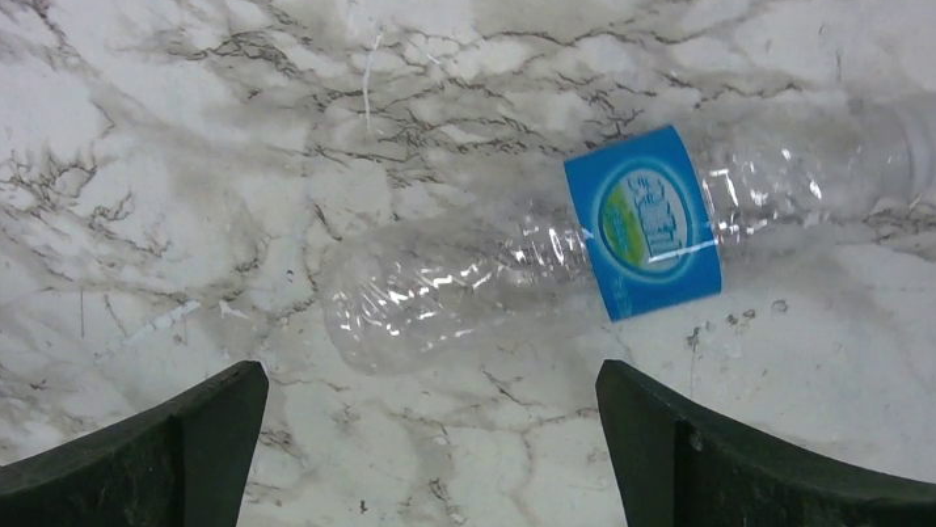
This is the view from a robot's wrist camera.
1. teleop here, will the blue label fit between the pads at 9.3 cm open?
Yes.
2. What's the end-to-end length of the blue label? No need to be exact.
6 cm.
